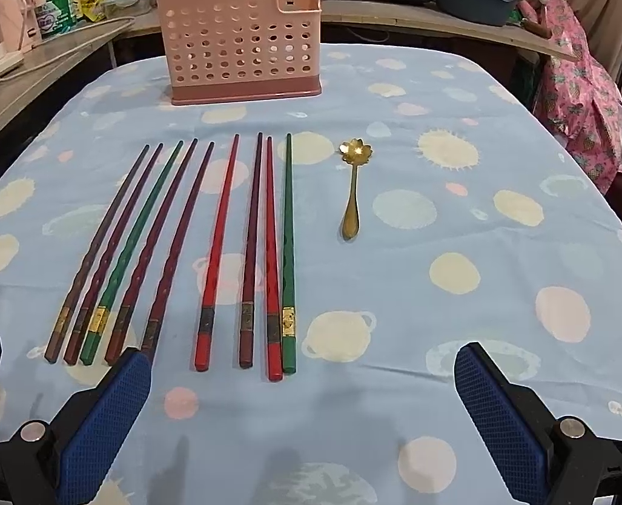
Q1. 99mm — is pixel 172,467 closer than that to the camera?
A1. No

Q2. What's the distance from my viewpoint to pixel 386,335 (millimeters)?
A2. ~209mm

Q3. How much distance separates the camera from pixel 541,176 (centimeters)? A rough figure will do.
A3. ~32cm

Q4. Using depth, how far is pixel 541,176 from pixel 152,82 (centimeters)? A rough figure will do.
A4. ~52cm

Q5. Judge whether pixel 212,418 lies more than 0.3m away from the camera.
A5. No

